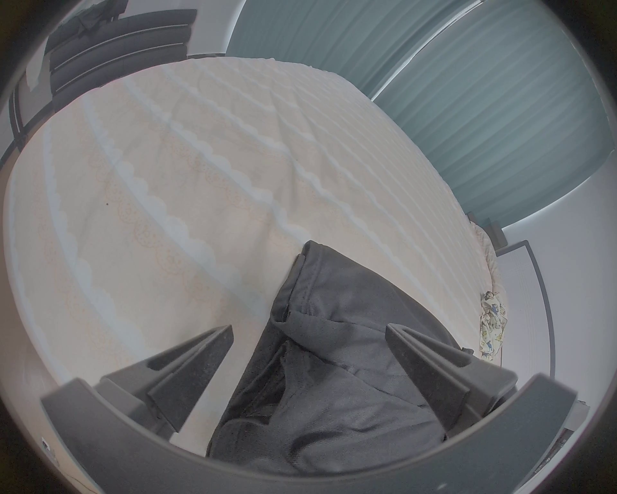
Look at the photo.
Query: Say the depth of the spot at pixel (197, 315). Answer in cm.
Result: I'd say 9.6 cm.
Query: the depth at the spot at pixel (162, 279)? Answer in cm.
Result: 9.1 cm.
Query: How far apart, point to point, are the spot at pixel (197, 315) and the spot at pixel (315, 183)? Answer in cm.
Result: It comes to 18.6 cm.
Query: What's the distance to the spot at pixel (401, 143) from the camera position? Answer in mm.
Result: It's about 617 mm away.
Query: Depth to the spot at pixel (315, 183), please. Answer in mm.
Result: It's 203 mm away.
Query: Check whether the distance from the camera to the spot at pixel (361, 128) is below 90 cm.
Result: yep
